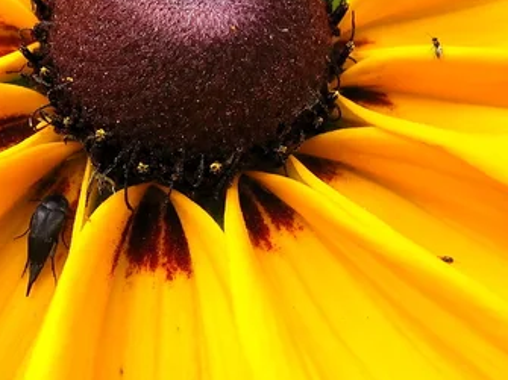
**Question:** How far into the scene is the flower disc florets, counting from the camera?
(A) 0.087 meters
(B) 0.170 meters
**Answer:** A

